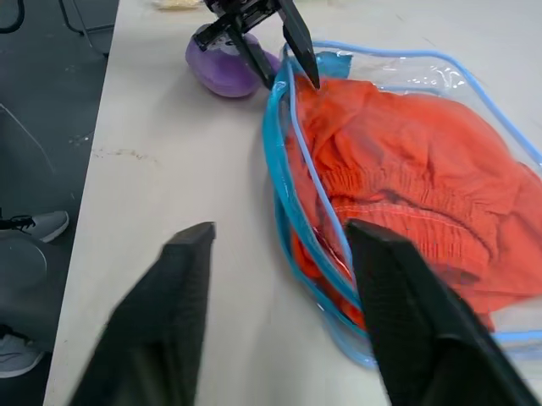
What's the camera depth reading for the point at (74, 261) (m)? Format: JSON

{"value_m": 0.198}

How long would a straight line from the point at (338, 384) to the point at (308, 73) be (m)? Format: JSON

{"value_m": 0.203}

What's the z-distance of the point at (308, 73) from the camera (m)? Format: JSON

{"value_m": 0.246}

